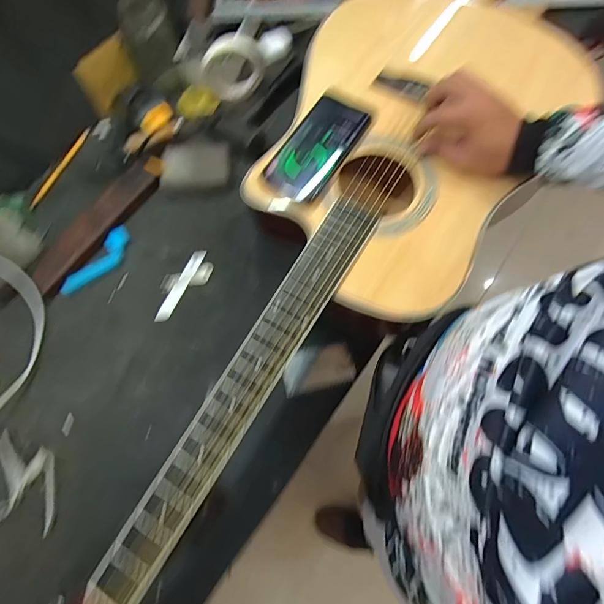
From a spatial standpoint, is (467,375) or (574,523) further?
(467,375)

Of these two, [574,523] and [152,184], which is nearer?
[574,523]

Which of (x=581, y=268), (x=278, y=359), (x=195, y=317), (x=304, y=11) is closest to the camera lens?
(x=581, y=268)

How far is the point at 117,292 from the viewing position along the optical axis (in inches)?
21.55

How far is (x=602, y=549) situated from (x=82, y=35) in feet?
2.962

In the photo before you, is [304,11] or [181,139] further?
[304,11]

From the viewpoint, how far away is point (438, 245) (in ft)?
1.465

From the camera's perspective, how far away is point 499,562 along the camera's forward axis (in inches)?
6.51

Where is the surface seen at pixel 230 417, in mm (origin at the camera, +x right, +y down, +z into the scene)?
(-72, 116, 388)

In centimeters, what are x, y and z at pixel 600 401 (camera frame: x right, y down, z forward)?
(13.6, 4.5, 17.6)

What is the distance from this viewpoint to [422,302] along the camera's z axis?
42.5cm

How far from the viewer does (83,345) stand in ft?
1.701

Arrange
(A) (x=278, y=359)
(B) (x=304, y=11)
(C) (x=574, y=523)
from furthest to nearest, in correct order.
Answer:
(B) (x=304, y=11), (A) (x=278, y=359), (C) (x=574, y=523)

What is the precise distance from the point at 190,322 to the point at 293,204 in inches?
8.64

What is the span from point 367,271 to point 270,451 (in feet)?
0.869

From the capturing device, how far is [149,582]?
35.0 centimetres

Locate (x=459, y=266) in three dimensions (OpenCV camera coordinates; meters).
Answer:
(0.179, -0.040, 0.439)

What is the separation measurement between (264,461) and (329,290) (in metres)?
0.244

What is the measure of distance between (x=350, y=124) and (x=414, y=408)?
1.164 feet

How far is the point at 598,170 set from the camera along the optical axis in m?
0.374

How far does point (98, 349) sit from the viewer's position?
0.516m

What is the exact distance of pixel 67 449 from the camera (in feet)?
1.561

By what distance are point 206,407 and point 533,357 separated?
29.6cm
